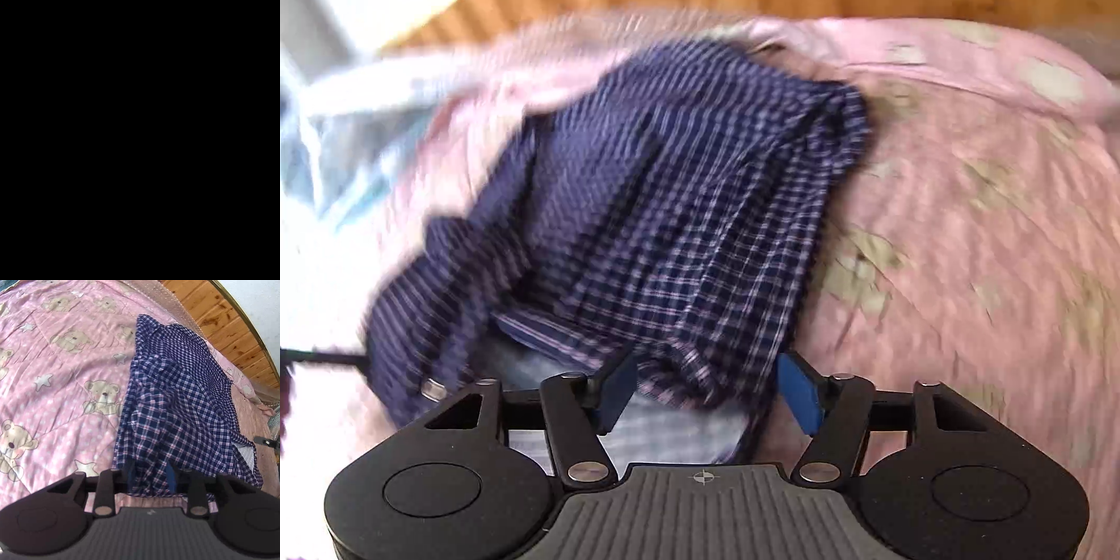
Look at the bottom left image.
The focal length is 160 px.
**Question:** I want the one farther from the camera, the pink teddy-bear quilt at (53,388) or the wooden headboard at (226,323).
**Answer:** wooden headboard

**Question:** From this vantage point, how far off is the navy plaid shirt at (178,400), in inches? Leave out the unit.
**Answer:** 8.2

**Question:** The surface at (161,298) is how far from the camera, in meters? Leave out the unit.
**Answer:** 0.342

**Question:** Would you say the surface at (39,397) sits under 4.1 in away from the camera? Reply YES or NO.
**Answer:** NO

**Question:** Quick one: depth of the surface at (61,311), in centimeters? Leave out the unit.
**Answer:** 21.2

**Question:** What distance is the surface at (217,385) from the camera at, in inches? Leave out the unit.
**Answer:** 16.9

